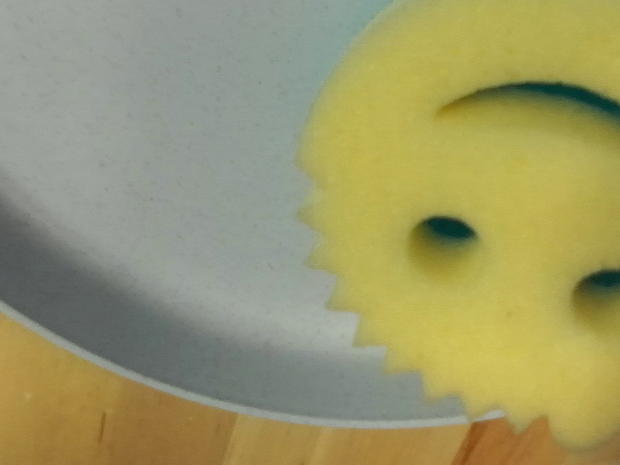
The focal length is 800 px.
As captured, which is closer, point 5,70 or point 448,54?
point 448,54

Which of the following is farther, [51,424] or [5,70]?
[51,424]

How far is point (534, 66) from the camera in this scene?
5.56 inches

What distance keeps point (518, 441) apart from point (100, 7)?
6.79 inches

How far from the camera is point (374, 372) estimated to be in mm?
222

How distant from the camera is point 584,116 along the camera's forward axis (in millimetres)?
145

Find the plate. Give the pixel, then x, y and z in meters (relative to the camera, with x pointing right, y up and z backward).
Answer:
[77,157], at (-0.055, 0.018, -0.206)

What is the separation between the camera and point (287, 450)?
259 mm

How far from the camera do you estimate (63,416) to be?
0.257 metres

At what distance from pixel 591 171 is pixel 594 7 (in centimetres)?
2.9

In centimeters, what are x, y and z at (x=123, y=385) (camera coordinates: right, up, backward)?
(-5.5, -4.6, -24.8)

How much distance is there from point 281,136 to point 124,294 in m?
0.061

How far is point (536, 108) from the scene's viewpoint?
5.79 inches

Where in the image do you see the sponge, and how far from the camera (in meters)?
(547, 187), 0.150 meters

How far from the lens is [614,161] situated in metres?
0.143

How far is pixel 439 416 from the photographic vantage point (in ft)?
0.698

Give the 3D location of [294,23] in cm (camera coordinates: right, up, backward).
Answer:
(-0.3, 4.6, -18.5)

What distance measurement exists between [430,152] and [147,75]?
74 mm

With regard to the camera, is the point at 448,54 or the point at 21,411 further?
the point at 21,411
